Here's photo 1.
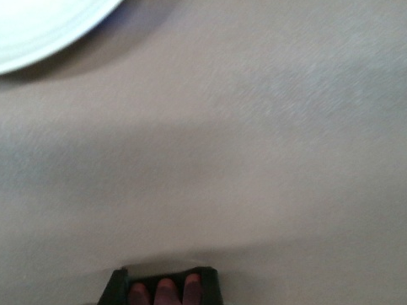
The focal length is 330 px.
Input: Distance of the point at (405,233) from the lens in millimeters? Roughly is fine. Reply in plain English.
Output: Roughly 158 mm from the viewpoint.
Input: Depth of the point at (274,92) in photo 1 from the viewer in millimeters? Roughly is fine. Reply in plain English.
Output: Roughly 151 mm.
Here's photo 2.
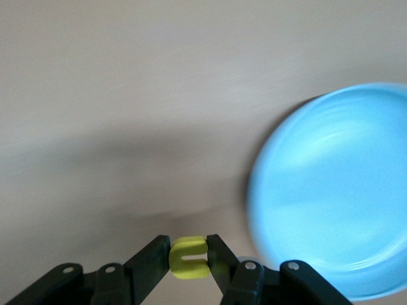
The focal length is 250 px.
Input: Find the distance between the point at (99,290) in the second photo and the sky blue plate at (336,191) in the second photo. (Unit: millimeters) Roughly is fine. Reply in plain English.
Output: Roughly 222 mm.
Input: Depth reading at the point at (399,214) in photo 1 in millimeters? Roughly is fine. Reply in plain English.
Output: 157 mm from the camera.
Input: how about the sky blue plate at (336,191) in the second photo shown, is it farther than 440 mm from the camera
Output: No.
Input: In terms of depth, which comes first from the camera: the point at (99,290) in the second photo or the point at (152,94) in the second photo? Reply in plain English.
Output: The point at (99,290) in the second photo is nearer the lens.
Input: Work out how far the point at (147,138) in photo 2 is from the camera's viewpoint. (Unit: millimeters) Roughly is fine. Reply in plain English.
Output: 224 mm from the camera.
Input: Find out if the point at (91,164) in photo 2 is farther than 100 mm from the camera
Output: Yes.
